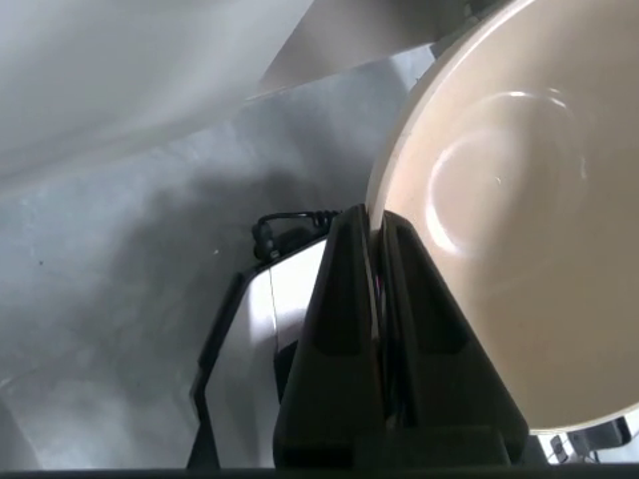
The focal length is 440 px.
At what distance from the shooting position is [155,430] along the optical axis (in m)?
0.663

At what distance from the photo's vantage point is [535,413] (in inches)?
6.20

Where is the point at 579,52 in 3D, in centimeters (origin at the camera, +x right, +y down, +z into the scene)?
(9.0, -6.5, 14.6)

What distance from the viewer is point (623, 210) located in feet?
0.558

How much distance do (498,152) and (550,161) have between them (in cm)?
2.4

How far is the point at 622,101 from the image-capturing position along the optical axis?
15.6 centimetres

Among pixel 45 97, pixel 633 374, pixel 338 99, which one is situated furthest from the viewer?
pixel 338 99

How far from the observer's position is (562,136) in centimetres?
16.9

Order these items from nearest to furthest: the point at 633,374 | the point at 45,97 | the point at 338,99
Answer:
the point at 633,374 → the point at 45,97 → the point at 338,99

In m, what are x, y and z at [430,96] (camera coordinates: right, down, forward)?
(0.030, -0.038, 0.115)

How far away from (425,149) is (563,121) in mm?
63

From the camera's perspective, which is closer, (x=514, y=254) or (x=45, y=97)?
(x=514, y=254)

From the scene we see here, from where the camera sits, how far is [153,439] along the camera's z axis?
26.14 inches

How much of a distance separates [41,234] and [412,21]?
0.644 meters

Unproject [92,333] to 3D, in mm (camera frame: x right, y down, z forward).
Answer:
(-318, 132, 622)

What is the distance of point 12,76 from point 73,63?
3.3 cm

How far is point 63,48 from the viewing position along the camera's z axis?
0.250 metres

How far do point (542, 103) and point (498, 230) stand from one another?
0.175 feet

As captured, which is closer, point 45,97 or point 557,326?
point 557,326

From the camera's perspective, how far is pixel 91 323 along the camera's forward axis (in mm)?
620

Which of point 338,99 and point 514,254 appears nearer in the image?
point 514,254

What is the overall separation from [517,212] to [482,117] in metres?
0.046

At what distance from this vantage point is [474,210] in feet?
0.583
